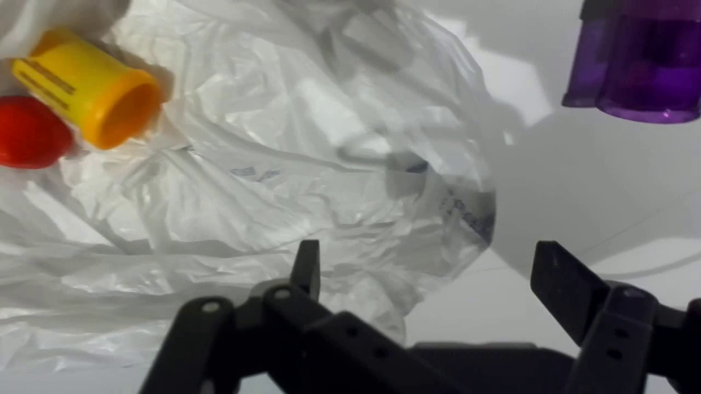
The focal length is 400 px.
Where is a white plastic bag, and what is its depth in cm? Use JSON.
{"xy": [310, 143], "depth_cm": 25.4}
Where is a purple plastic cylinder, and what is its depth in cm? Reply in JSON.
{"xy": [650, 91], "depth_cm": 20.4}
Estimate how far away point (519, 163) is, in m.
0.26
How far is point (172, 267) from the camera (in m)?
0.27
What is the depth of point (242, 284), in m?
0.28
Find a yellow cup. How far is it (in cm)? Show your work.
Location: (101, 93)
Edges: (60, 115), (112, 58)
Apparent size = sqrt((112 - 60)^2 + (115 - 58)^2) = 77 px
Real size: about 4.0 cm
Distance from the camera = focal length * real size / apparent size = 400 * 4.0 / 77 = 20.8 cm
